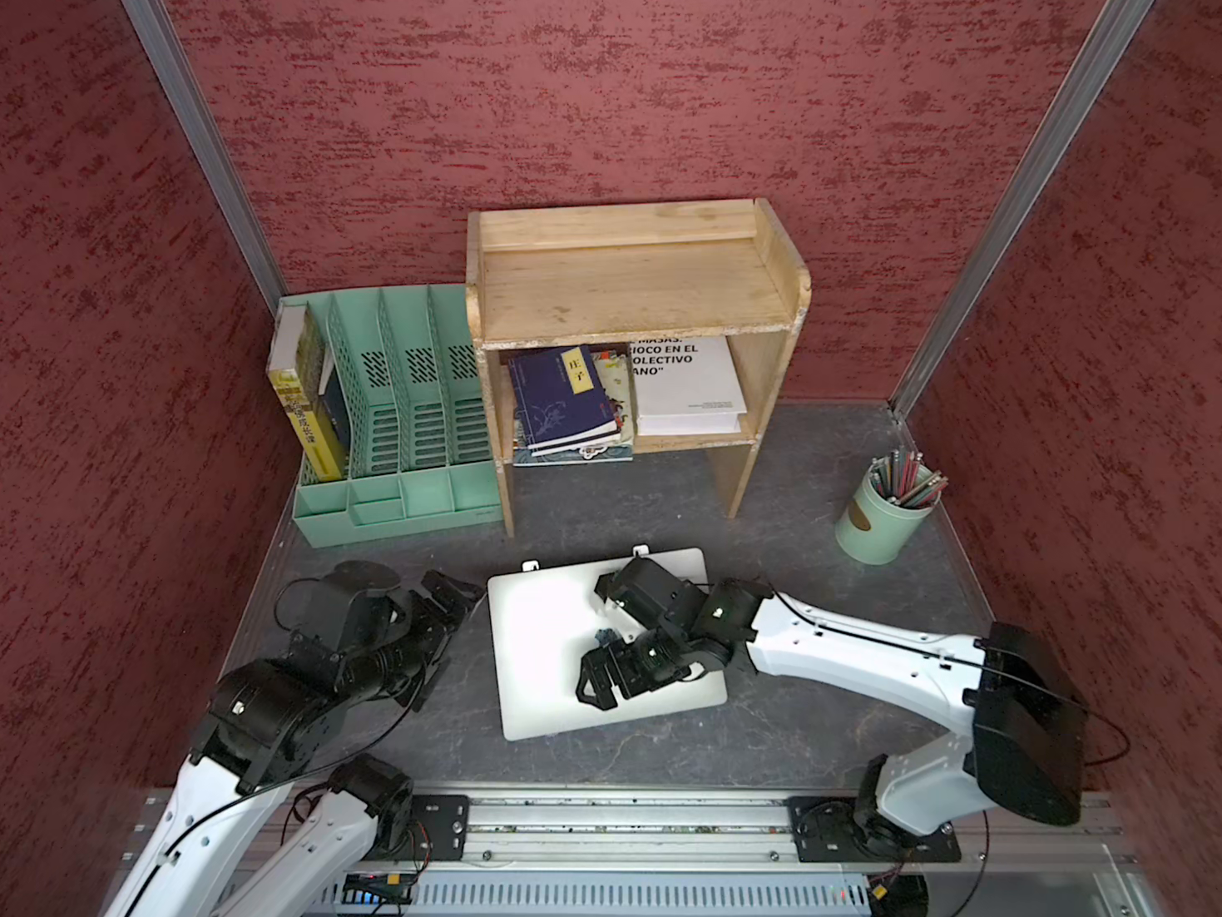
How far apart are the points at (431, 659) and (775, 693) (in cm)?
52.7
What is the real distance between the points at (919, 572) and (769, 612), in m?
0.583
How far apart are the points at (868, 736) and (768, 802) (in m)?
0.175
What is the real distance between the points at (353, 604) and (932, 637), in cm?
46.2
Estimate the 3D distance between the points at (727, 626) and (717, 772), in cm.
35.7
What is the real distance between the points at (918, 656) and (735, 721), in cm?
43.1
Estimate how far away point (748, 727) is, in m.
0.839
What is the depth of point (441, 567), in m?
0.992
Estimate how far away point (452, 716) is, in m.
0.846
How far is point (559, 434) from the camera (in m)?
0.853
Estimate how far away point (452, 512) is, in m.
1.011
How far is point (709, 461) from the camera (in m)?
1.135
